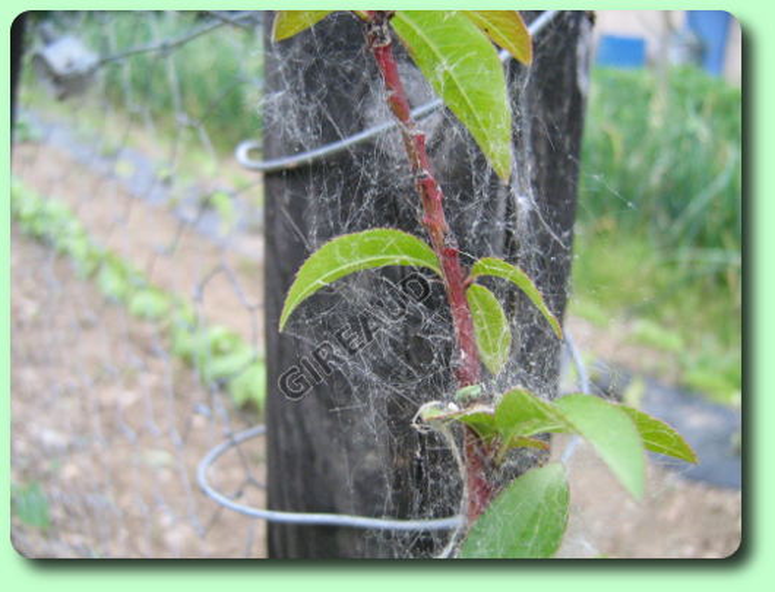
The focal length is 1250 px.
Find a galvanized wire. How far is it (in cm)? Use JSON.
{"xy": [357, 136], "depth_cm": 39.2}
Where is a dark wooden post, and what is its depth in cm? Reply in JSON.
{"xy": [397, 364], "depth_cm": 39.1}
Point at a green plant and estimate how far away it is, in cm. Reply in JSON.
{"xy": [471, 300], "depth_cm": 35.9}
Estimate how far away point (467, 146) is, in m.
0.385
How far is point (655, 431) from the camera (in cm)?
34.2
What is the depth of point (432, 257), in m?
0.356
